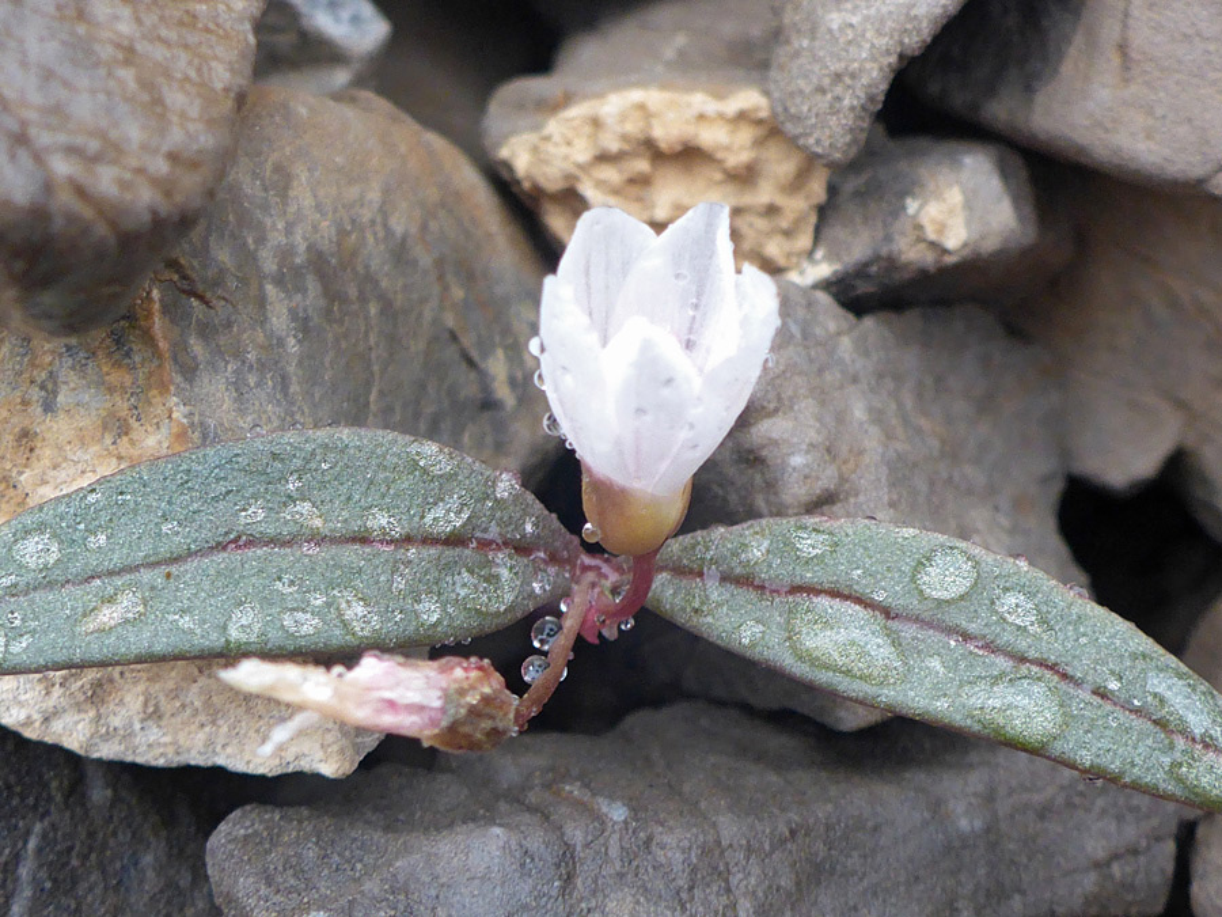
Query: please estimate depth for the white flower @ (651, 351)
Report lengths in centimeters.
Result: 5.0 centimeters
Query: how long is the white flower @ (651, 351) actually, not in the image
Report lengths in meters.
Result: 0.011 meters
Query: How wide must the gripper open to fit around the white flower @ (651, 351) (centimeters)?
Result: 0.8 centimeters
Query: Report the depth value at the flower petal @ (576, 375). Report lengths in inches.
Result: 2.0 inches
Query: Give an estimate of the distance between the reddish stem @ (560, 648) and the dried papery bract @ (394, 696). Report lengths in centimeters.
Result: 0.9 centimeters
